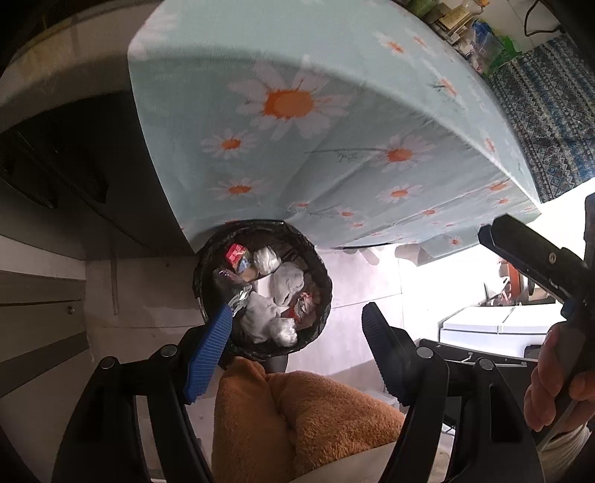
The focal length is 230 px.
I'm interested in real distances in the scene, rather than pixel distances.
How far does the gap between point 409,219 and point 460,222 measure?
0.572 feet

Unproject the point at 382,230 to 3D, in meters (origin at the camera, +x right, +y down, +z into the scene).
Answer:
(0.170, -0.037, 0.448)

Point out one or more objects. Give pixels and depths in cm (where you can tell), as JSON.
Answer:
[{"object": "daisy tablecloth", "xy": [334, 148], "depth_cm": 15.5}, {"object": "trash", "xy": [275, 297], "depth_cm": 44.8}, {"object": "black-lined bin", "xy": [323, 275], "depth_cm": 43.8}, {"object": "orange fleecy cloth", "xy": [297, 420]}]

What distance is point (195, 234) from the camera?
347 millimetres

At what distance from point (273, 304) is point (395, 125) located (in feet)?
1.26

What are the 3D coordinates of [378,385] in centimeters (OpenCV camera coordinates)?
(45.8, 78.9, 109.6)

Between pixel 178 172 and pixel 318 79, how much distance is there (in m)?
0.12

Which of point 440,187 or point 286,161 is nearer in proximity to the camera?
point 286,161

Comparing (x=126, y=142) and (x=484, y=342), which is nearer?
(x=126, y=142)

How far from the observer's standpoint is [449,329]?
1240mm

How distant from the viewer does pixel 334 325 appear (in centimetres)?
103.2

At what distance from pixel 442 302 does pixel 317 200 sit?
151.5cm

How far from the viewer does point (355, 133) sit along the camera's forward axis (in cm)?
13.6

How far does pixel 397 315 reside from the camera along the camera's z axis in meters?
1.18

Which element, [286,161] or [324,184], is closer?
[286,161]

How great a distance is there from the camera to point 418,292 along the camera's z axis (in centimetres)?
126.9

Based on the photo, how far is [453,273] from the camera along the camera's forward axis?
1.45 m

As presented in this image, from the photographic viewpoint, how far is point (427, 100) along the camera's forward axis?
110 mm
